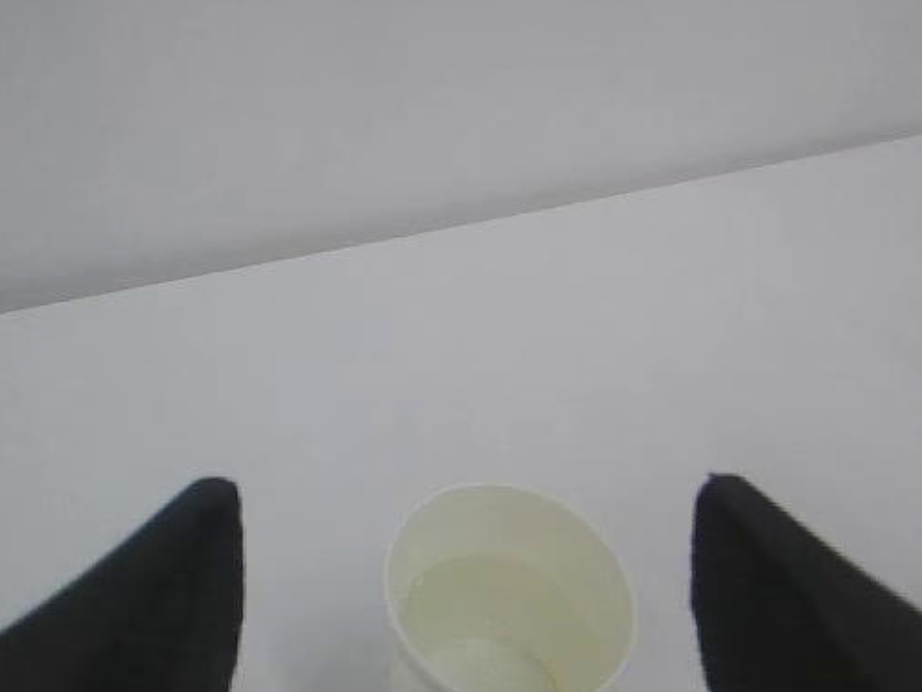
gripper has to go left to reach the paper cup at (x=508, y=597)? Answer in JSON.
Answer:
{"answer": false}
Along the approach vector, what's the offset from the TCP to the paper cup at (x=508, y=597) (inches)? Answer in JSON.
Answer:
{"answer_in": 5.7}
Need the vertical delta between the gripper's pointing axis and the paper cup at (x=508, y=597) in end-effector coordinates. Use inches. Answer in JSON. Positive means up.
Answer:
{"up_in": -5.0}
